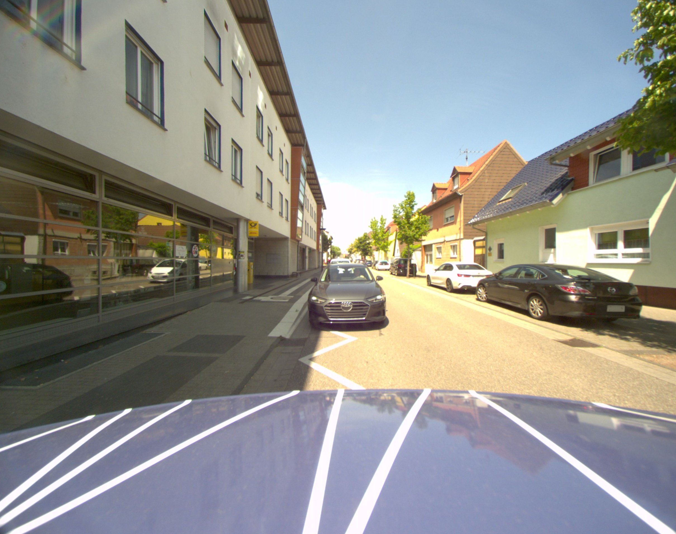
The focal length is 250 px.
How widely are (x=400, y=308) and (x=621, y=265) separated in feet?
26.6

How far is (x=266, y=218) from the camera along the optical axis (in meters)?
13.2

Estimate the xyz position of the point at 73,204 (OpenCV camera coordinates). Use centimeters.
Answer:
(-467, -111, 457)

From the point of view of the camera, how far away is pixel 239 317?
22.6 ft

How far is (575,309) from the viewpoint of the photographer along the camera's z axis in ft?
17.9

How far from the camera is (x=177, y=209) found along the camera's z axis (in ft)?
25.5

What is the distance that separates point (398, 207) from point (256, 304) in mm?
15882

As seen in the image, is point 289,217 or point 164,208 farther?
point 289,217

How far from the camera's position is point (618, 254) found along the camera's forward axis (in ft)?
29.6

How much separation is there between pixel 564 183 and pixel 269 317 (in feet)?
44.4

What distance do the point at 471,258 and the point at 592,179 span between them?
10586mm

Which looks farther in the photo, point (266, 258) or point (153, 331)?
point (266, 258)

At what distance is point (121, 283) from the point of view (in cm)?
621

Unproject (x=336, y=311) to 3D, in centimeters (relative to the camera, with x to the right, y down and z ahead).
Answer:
(-3, 91, 531)

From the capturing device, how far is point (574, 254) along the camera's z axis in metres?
10.5

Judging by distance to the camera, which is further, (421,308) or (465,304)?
(465,304)

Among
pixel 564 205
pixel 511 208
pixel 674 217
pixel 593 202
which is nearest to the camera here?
pixel 674 217

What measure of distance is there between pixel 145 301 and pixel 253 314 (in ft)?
15.9

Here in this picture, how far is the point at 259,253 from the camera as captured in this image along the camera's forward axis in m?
19.0

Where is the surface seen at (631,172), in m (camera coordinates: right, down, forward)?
(10.16, -3.25, 8.59)

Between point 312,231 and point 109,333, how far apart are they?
28.5 metres

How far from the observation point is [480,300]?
30.3 feet

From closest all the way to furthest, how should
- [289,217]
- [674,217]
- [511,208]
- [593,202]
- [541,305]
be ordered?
[541,305] < [674,217] < [593,202] < [511,208] < [289,217]
